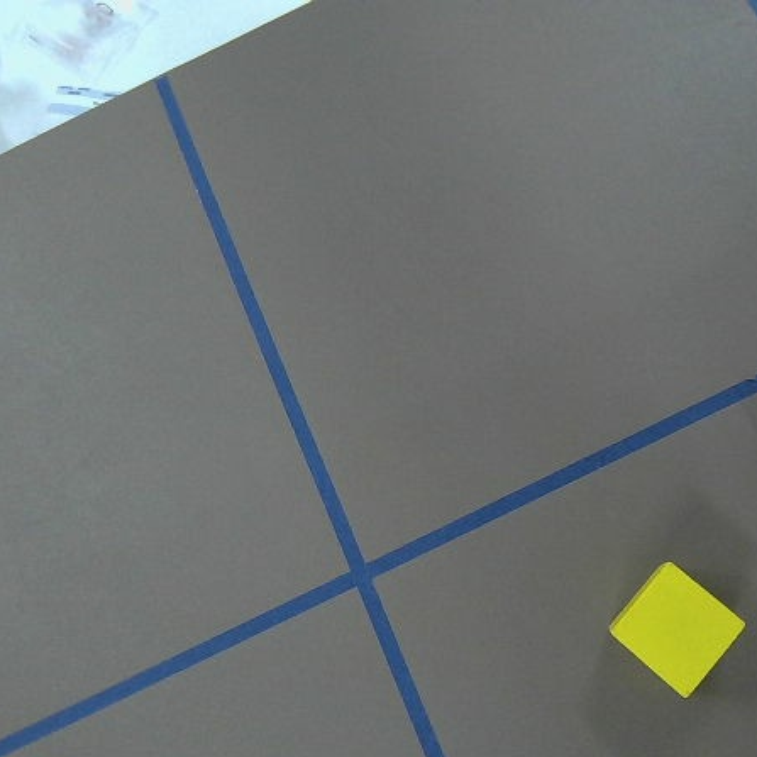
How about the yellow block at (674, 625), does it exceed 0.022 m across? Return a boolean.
True
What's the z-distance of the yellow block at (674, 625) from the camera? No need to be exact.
About 16 in
